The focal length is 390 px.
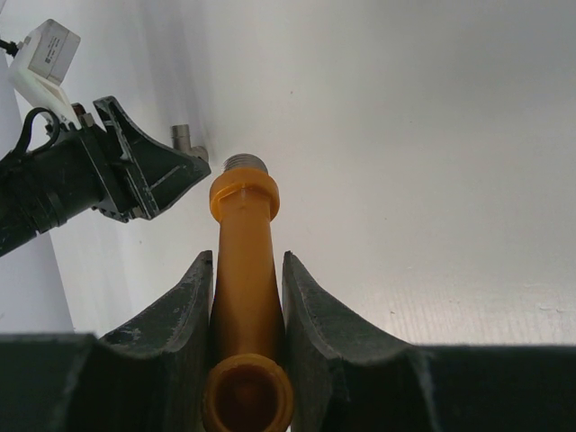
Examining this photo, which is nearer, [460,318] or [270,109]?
[460,318]

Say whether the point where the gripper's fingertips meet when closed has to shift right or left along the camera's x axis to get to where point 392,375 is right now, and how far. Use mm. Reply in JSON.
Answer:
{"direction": "right", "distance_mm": 25}

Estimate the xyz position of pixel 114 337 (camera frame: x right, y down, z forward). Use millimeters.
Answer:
(-33, 23, 71)

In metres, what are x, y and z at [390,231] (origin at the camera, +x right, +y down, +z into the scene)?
(0.070, 0.011, 0.276)

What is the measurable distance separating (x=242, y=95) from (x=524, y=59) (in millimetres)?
210

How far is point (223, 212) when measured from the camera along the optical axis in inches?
5.50

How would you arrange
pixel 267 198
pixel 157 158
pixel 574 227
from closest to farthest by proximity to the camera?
pixel 267 198 → pixel 574 227 → pixel 157 158

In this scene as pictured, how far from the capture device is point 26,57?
25.3cm

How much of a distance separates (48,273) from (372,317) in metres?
0.761

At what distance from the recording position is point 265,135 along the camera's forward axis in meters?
0.331

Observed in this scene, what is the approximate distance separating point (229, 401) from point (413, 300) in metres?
0.211

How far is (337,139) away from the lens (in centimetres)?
28.8

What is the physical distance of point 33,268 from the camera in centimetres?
77.1

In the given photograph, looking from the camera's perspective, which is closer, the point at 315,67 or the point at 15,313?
the point at 315,67

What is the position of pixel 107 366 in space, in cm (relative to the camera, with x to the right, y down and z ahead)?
(-1.9, 1.6, 3.9)

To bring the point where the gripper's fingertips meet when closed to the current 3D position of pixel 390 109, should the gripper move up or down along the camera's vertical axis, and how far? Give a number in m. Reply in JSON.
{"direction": "up", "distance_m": 0.086}

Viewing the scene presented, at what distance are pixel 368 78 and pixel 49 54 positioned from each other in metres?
0.224

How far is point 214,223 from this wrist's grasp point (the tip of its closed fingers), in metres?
0.259

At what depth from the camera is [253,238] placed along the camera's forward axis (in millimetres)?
127

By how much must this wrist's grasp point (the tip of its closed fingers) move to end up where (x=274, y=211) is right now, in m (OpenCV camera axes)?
(0.009, -0.019, 0.003)

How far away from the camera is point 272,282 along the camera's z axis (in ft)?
0.390

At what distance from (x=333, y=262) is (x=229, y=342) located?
0.219 m

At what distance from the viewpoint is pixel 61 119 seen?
0.279 metres

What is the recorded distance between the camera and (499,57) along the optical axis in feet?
0.707

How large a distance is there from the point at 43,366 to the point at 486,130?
243mm

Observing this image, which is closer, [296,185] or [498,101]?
[498,101]

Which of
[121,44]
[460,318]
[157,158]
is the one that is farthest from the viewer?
[121,44]
